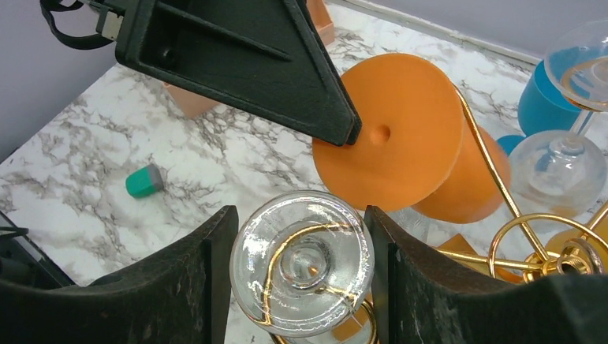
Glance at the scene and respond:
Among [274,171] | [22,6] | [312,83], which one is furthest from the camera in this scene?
[22,6]

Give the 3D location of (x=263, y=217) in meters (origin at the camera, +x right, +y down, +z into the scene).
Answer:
(-0.016, 0.018, 0.135)

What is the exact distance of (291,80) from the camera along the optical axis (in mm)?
128

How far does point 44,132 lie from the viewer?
0.673 m

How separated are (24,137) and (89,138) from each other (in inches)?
6.70

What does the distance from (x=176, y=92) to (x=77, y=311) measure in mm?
580

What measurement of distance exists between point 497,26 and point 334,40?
0.989 feet

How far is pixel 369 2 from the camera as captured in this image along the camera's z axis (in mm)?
716

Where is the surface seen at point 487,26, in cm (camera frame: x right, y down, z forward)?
(34.1, -27.0, 61.6)

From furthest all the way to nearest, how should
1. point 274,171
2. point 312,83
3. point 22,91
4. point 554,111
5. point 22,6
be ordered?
point 22,91
point 22,6
point 274,171
point 554,111
point 312,83

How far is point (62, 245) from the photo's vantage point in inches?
21.72

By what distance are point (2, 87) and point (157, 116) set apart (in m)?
0.275

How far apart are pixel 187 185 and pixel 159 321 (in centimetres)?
52.6

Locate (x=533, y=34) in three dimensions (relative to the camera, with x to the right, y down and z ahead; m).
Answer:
(0.401, -0.241, 0.576)

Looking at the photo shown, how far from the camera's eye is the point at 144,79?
704 millimetres

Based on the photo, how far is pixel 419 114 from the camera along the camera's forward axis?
0.154m

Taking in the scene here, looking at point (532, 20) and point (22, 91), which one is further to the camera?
point (22, 91)

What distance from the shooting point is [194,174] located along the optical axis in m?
0.578

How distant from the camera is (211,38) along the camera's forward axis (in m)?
0.131

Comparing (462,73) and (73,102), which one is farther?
(73,102)

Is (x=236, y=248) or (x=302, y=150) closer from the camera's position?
(x=236, y=248)

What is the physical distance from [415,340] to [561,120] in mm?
409

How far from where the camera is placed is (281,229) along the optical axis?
0.132 metres
